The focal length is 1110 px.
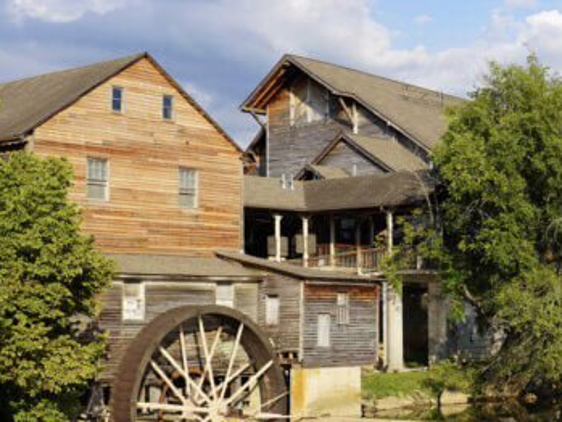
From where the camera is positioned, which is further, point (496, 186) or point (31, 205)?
point (496, 186)

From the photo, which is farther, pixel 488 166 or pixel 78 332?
pixel 488 166

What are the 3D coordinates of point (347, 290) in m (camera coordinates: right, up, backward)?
(1.94, -2.33, -32.46)

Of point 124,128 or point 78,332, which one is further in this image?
point 124,128

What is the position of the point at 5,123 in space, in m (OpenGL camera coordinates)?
(-7.05, 2.22, -29.94)

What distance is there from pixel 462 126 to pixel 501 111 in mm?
1319

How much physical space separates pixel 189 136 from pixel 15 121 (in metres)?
4.44

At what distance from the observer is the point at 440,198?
37592mm

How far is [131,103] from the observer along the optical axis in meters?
29.7

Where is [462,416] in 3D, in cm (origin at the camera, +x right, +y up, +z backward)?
(525, -593, -3148)

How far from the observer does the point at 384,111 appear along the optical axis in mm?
43332

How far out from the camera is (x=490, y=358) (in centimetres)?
3463

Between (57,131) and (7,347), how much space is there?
10188mm

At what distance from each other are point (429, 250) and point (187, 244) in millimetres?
8769

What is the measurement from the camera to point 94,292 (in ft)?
70.7

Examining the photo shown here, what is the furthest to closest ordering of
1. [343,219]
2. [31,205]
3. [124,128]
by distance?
[343,219] → [124,128] → [31,205]

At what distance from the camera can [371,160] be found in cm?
4131

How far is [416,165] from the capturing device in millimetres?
41651

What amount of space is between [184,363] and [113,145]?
27.9ft

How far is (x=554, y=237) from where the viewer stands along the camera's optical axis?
34.6 m

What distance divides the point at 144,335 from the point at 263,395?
3.56 metres

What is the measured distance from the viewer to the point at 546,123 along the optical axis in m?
33.6

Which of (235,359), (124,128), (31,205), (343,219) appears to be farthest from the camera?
(343,219)
